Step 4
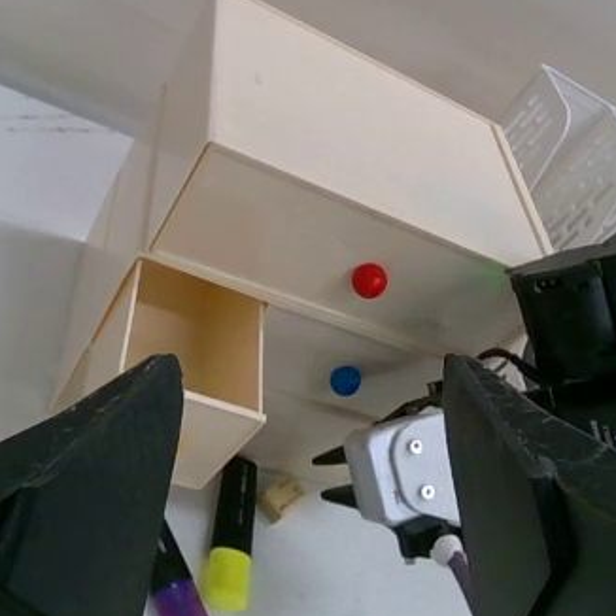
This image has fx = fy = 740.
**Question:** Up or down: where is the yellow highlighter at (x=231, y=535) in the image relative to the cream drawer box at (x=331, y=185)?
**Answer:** down

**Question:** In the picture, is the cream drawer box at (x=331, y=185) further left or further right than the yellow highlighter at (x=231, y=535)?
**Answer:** right

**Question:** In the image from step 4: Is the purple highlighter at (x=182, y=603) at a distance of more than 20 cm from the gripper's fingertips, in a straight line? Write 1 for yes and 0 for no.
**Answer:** 1

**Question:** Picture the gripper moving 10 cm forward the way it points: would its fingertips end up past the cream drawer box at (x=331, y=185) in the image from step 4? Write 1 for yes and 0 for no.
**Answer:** 0

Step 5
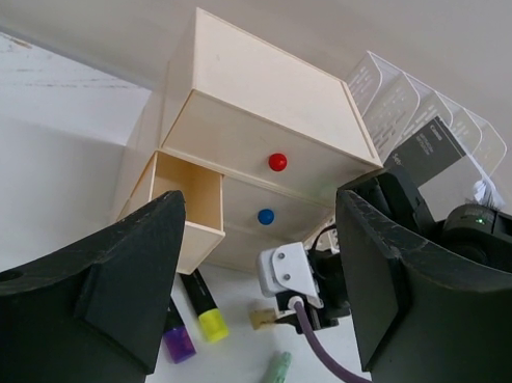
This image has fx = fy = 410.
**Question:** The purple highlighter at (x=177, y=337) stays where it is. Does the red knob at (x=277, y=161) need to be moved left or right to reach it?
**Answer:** left

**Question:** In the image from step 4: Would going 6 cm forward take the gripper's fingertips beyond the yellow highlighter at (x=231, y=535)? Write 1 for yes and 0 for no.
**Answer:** 0

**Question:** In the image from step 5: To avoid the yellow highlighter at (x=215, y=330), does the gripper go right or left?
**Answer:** right

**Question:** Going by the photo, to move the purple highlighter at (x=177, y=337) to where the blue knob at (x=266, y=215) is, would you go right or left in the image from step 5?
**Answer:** right

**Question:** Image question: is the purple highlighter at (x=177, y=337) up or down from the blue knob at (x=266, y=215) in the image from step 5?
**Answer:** down

